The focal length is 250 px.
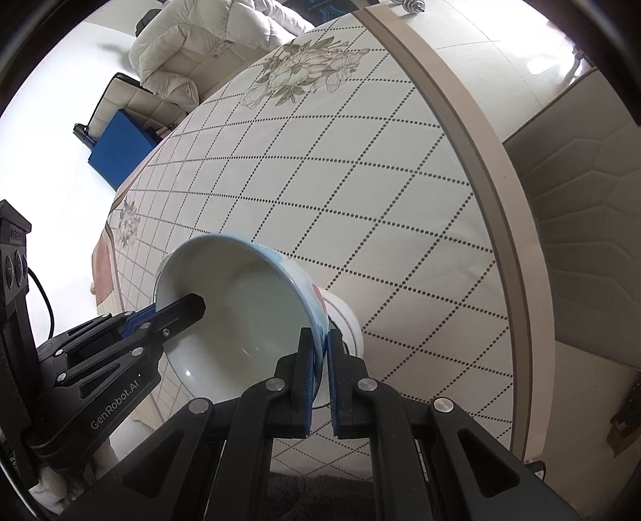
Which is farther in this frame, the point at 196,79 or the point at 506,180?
the point at 196,79

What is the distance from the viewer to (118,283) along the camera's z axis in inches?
21.36

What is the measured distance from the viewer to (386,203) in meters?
0.235

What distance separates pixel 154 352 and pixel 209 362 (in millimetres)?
60

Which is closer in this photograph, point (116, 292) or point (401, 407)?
point (401, 407)

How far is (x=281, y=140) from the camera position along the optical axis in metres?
0.279

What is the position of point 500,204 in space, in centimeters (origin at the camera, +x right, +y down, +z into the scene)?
(17.5, -6.6, 18.4)

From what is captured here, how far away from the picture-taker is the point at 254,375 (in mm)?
167

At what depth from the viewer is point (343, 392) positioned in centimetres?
7.8

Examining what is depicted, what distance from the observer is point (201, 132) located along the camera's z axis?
34.3 centimetres

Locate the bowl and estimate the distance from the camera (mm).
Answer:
(240, 305), 177 mm

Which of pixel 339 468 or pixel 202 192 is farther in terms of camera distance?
pixel 202 192

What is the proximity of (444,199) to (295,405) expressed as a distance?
0.722 ft

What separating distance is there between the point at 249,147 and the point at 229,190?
6.7 centimetres

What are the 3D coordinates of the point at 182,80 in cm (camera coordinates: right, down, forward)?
(-51.5, -72.7, 61.2)

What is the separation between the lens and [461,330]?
0.693 ft

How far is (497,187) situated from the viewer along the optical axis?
0.183m

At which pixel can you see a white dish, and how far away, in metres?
[347, 321], 0.205 metres

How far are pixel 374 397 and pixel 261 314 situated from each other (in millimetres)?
120
